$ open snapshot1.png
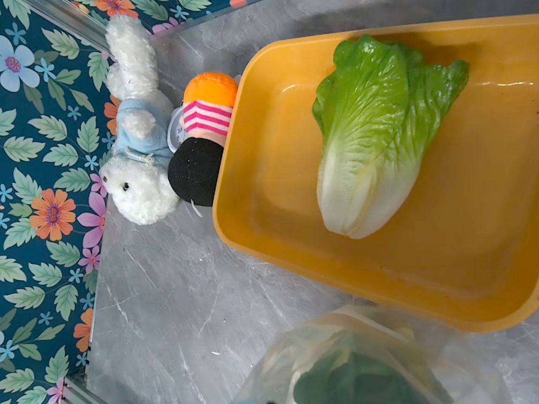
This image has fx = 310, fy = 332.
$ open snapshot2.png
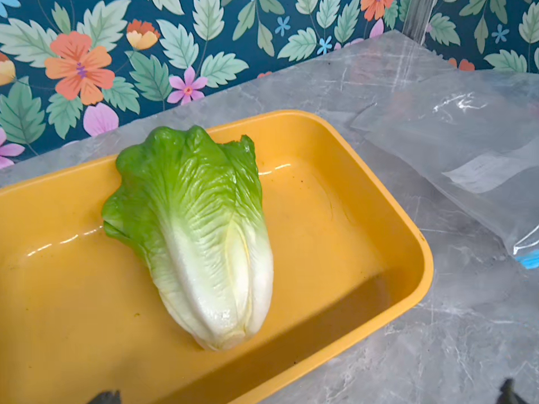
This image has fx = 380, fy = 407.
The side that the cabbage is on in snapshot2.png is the left.
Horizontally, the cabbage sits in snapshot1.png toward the right.
